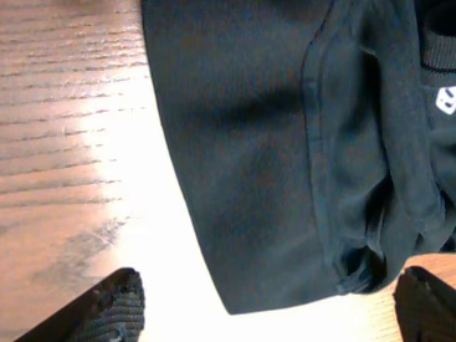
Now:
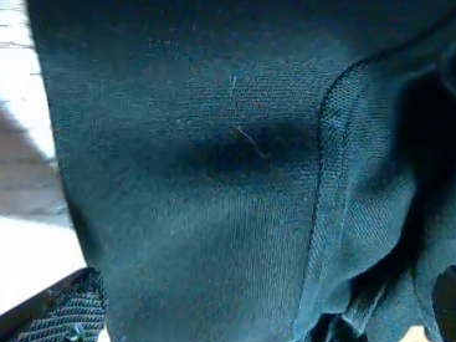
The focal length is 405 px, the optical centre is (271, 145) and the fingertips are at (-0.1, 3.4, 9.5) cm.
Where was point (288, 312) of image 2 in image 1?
[311, 225]
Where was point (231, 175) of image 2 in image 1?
[253, 122]
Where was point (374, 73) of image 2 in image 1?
[321, 49]
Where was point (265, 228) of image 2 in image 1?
[278, 154]
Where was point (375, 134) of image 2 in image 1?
[335, 91]
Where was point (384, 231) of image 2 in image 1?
[366, 158]
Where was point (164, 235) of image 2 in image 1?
[220, 169]
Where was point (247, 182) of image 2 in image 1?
[262, 129]
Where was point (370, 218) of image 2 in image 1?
[353, 147]
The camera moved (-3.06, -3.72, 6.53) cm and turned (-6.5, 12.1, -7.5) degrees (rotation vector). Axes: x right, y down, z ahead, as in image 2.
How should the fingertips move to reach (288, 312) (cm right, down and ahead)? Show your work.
In image 1: (311, 225)
Lens distortion: small
Without the rotation = (311, 225) rotated by (6.5, -12.1, 7.5) degrees = (218, 177)
Shift in y = 177 - 312 = -135 px
Pixels from centre = 177 - 145 = 32 px
Depth = (focal length · move down - pixels from centre · move ahead) / shift = (405 · (-3.72) - 32 · 6.53) / (-135) = (-1506.6 - 208.96) / (-135) = -1715.56 / (-135) = 12.7 cm
Right of the camera = (x - centre x) · depth / focal length = (288 - 271) · 12.7 / 405 = 0.5 cm
Down from the camera = (y - centre y) · depth / focal length = (312 - 145) · 12.7 / 405 = 5.2 cm
From the fingertips = (right, down, depth) - fingertips = (0.5, 5.2, 12.7) - (-0.1, 3.4, 9.5) = (0.6, 1.8, 3.2) cm
If I closed now, would that point be between the fingertips? no
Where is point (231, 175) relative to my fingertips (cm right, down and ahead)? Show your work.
In image 1: (253, 122)
Lens distortion: small
Without the rotation = (253, 122) rotated by (6.5, -12.1, 7.5) degrees = (171, 66)
Shift in y = 66 - 175 = -109 px
Pixels from centre = 66 - 145 = -79 px
Depth = (focal length · move down - pixels from centre · move ahead) / shift = (405 · (-3.72) - (-79) · 6.53) / (-109) = (-1506.6 - (-515.87)) / (-109) = -990.73 / (-109) = 9.1 cm
Right of the camera = (x - centre x) · depth / focal length = (231 - 271) · 9.1 / 405 = -0.9 cm
Down from the camera = (y - centre y) · depth / focal length = (175 - 145) · 9.1 / 405 = 0.7 cm
From the fingertips = (right, down, depth) - fingertips = (-0.9, 0.7, 9.1) - (-0.1, 3.4, 9.5) = (-0.8, -2.7, -0.4) cm
If I closed now, would that point be between the fingertips? no
